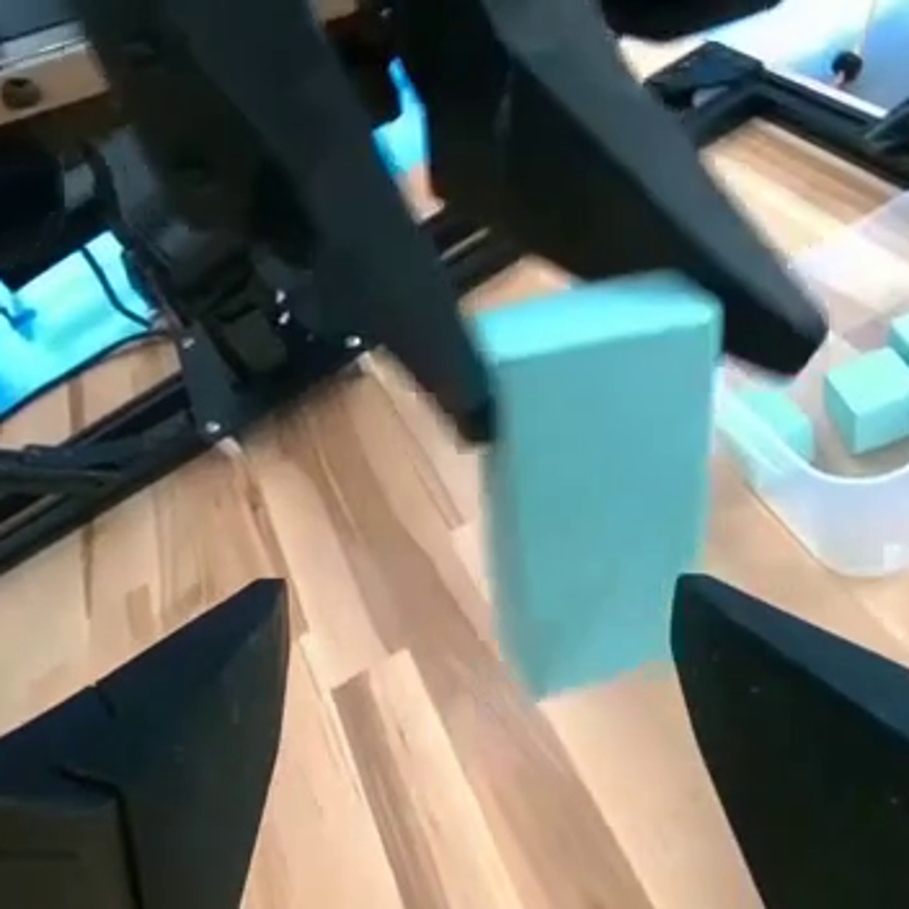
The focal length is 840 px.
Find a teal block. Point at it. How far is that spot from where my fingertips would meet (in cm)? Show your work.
Where the fingertips would meet: at (491, 609), depth ≈ 10.9 cm
Teal block: at (605, 349), depth ≈ 10.9 cm
Ahead = object depth - fingertip depth = 10.9 - 10.9 = 0.0 cm
Right of the fingertips ≈ 1.5 cm
Down from the fingertips ≈ -3.4 cm
Straight-line distance = sqrt(ahead^2 + right^2 + down^2) = sqrt(0.0^2 + 1.5^2 + (-3.4)^2) = 3.7 cm
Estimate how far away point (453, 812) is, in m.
0.349
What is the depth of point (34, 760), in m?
0.061
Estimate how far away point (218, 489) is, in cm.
53.6
